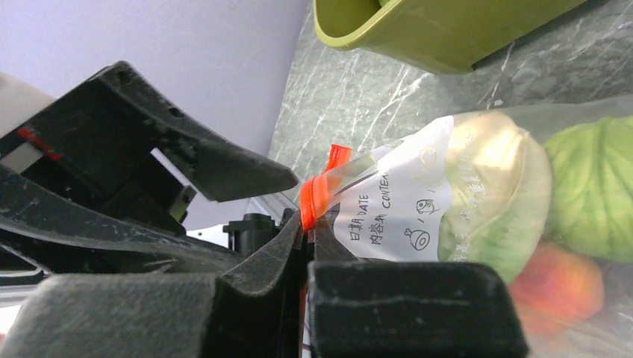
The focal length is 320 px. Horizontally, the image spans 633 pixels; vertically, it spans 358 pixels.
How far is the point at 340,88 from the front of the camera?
1.877ft

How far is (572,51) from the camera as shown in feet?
0.94

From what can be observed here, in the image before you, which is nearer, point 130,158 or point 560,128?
point 130,158

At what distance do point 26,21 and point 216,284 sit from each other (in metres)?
0.72

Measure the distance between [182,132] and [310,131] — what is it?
1.527 feet

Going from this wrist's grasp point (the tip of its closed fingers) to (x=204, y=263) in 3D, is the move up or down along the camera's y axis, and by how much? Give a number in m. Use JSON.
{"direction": "down", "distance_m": 0.019}

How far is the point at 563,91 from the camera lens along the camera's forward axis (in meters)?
0.29

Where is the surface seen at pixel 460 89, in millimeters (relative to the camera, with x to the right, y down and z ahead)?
(160, -103, 375)

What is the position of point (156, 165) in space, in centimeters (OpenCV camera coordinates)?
(-10.6, -0.8, 20.6)

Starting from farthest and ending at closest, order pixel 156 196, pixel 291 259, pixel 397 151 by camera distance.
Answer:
pixel 156 196 → pixel 397 151 → pixel 291 259

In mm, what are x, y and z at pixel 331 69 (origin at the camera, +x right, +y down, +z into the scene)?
(18, -200, 601)

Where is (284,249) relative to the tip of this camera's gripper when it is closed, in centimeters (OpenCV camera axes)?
(-0.6, 0.3, -5.0)

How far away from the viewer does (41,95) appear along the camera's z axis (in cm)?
16.6

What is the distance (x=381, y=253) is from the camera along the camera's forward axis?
15.4cm

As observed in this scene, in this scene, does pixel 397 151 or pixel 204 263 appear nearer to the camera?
pixel 204 263

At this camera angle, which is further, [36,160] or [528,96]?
[528,96]

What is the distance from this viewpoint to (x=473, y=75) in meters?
0.36

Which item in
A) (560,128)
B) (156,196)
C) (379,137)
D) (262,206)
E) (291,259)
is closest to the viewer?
(291,259)

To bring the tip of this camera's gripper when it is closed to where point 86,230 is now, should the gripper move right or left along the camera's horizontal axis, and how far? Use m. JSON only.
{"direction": "left", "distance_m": 0.093}

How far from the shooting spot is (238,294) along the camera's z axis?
0.04 metres

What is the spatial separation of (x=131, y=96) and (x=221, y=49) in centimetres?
55.8

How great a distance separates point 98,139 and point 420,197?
17.3 cm

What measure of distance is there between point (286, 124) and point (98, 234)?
613 millimetres

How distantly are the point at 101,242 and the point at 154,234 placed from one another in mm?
20

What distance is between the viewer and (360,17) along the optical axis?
1.189ft

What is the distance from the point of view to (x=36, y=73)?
538 millimetres

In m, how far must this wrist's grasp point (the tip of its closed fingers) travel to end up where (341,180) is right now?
0.02
